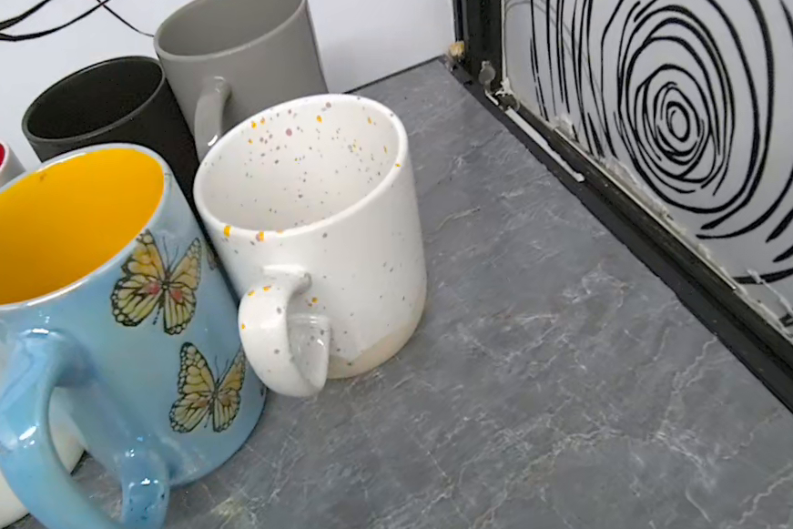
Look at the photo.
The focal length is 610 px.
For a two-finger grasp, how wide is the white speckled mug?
about 7.9 cm

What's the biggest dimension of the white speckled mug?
about 11.9 cm

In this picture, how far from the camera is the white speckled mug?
about 21.8 cm

